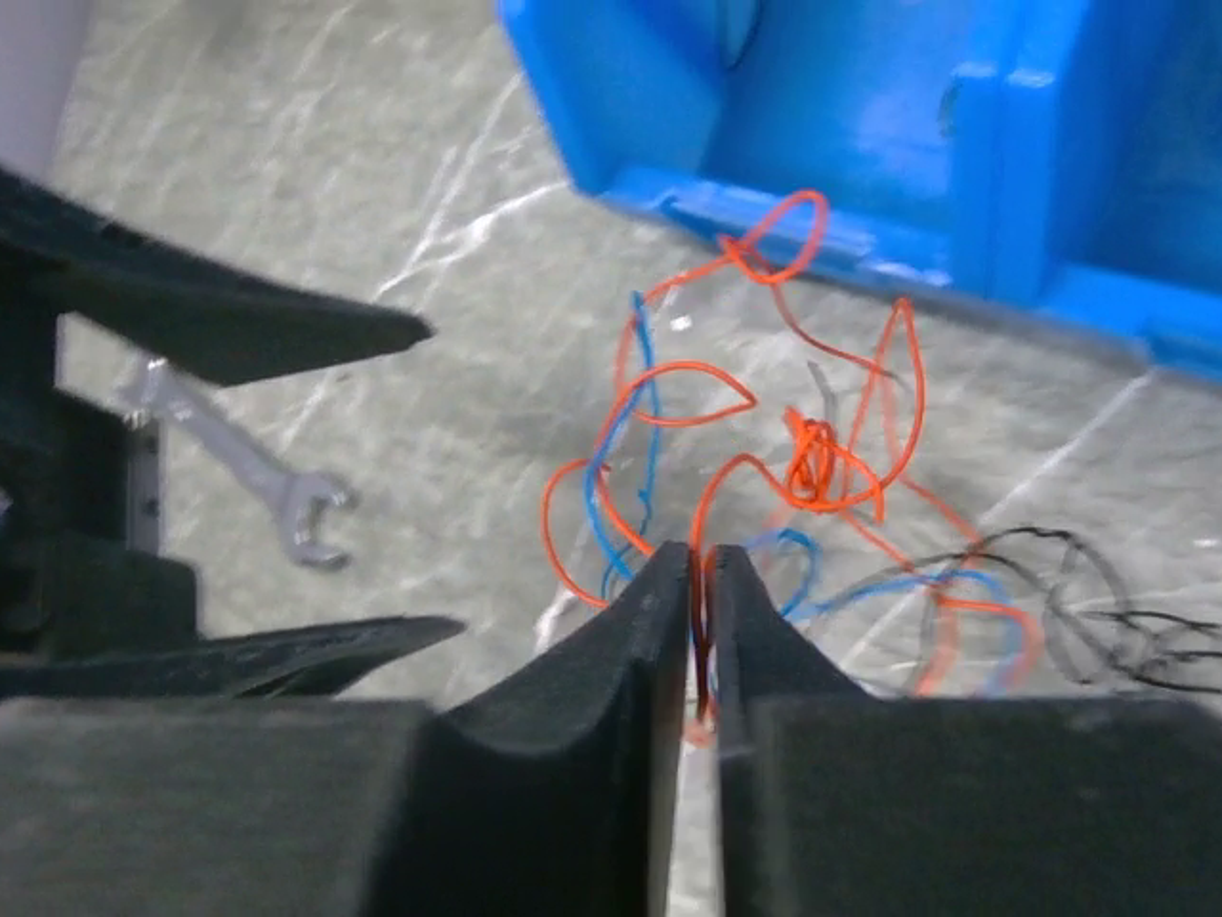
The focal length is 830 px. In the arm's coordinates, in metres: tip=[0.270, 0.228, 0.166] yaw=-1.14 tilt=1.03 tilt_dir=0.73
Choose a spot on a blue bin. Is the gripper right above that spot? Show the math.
Blue bin: at (1213, 176)
Spot straight below the gripper: (917, 544)
Gap right in the picture ≈ 0.096 m
Gap up in the picture ≈ 0.113 m
Picture right, in the arm's axes = (cos(yaw), sin(yaw)) = (cos(-1.14), sin(-1.14)) = (0.418, -0.909)
Picture up, in the arm's axes = (-sin(yaw), cos(yaw)) = (0.909, 0.418)
Move = gap right * picture right + gap up * picture up = 0.096 * (0.418, -0.909) + 0.113 * (0.909, 0.418) = (0.143, -0.040) m
Goal = tip + move = (0.270, 0.228) + (0.143, -0.040) = (0.413, 0.188) m
Distance to move = sqrt(0.143^2 + (-0.040)^2) = 0.148 m
Lined up (within 0.02 m)? 0.148 >= 0.02, so no
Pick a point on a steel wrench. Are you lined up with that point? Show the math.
Steel wrench: at (296, 495)
Spot straight below the gripper: (917, 544)
Gap right in the picture ≈ -0.316 m
Gap up in the picture ≈ 0.024 m
Picture right, in the arm's axes = (cos(yaw), sin(yaw)) = (cos(-1.14), sin(-1.14)) = (0.418, -0.909)
Picture up, in the arm's axes = (-sin(yaw), cos(yaw)) = (0.909, 0.418)
Move = gap right * picture right + gap up * picture up = -0.316 * (0.418, -0.909) + 0.024 * (0.909, 0.418) = (-0.110, 0.297) m
Goal = tip + move = (0.270, 0.228) + (-0.110, 0.297) = (0.160, 0.525) m
Distance to move = sqrt((-0.110)^2 + 0.297^2) = 0.317 m
Lined up (within 0.02 m)? 0.317 >= 0.02, so no
